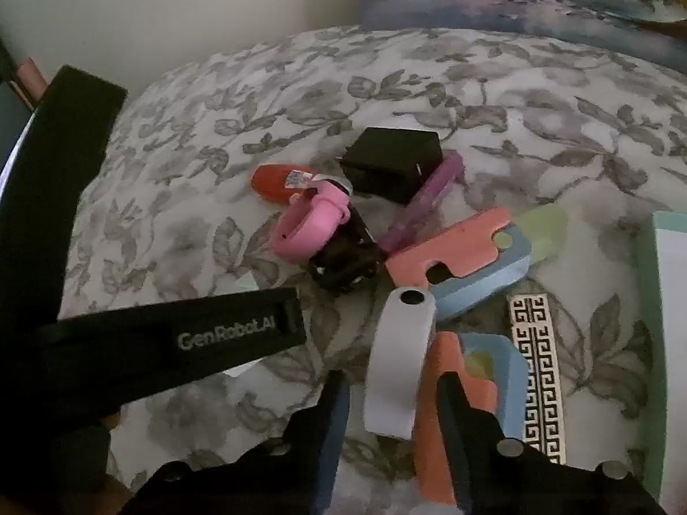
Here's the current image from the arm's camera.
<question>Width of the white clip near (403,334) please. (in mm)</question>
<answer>19 millimetres</answer>
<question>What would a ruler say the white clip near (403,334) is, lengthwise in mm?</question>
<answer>59 millimetres</answer>
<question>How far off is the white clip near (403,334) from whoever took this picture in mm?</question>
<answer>124 millimetres</answer>
